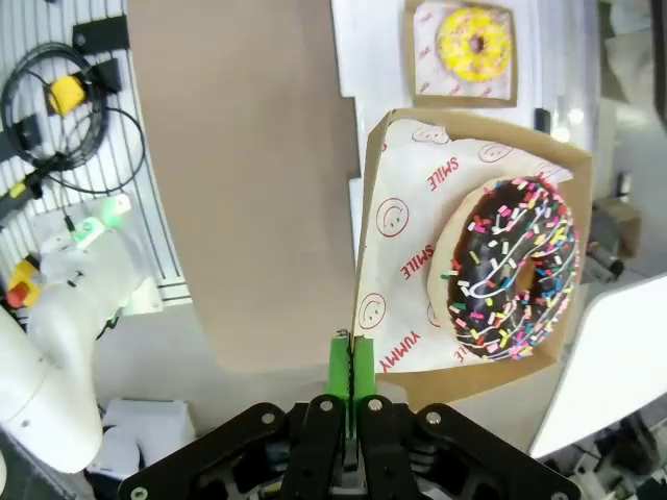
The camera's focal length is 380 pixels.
Query: Which is closer to the camera if you compare point (93, 322) and point (66, 196)?
A: point (93, 322)
B: point (66, 196)
Result: A
Query: Relative to the camera, is point (378, 75) farther off than point (615, 299)?
A: Yes
B: No
Result: B
Query: Let me know the depth of point (46, 482).
A: 113.4cm
B: 221.2cm
Result: B
Query: Could you estimate how far point (659, 257) is from the camera?
A: 295.2cm
B: 106.4cm
C: 63.9cm
D: 177.2cm
Result: D
Query: Guess how far point (78, 460) is from the lens.
A: 66.6cm
B: 16.5cm
C: 33.2cm
Result: C
